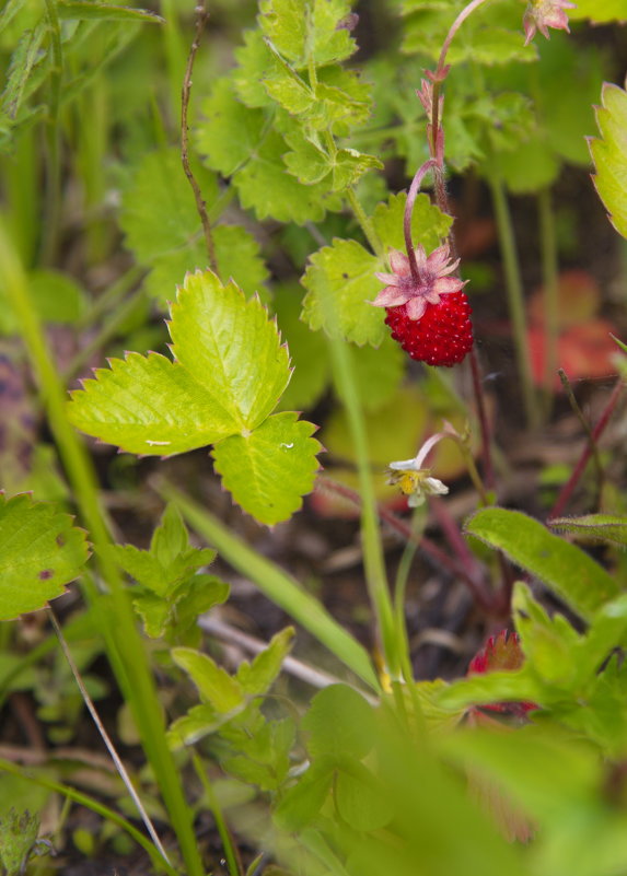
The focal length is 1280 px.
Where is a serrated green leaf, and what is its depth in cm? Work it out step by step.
Pixel: (151, 408)
Opposite edges: (72, 395), (241, 423)
Apparent size = √((241 − 72)² + (423 − 395)²) = 171 px
True size ≈ 2.2 cm
Depth = focal length × true size / apparent size = 1280 × 2.2 / 171 = 16.5 cm
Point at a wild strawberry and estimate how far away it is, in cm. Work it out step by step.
Pixel: (427, 306)
Opposite edges: (409, 250), (449, 366)
Apparent size = √((449 − 409)² + (366 − 250)²) = 123 px
True size ≈ 1.6 cm
Depth = focal length × true size / apparent size = 1280 × 1.6 / 123 = 16.7 cm
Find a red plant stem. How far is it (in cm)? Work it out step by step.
Pixel: (419, 540)
Opposite edges: (318, 477), (491, 599)
Apparent size = √((491 − 318)² + (599 − 477)²) = 212 px
True size ≈ 3.2 cm
Depth = focal length × true size / apparent size = 1280 × 3.2 / 212 = 19.3 cm
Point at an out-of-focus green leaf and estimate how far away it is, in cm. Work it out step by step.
Pixel: (546, 558)
Opposite edges: (477, 512), (608, 599)
Apparent size = √((608 − 477)² + (599 − 512)²) = 157 px
True size ≈ 2.1 cm
Depth = focal length × true size / apparent size = 1280 × 2.1 / 157 = 17.1 cm
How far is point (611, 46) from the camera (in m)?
0.24
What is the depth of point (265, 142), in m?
0.19
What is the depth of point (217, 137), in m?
0.19
